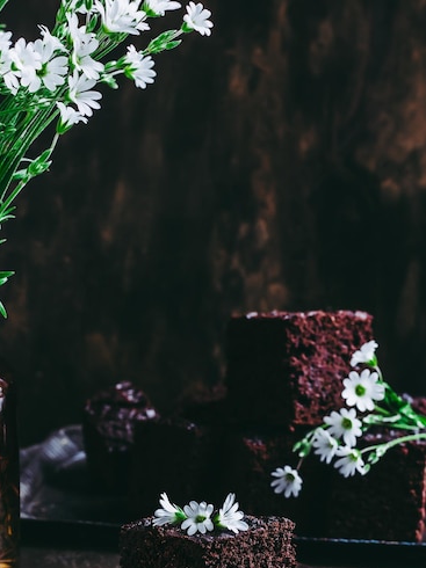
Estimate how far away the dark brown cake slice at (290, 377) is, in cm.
90.8
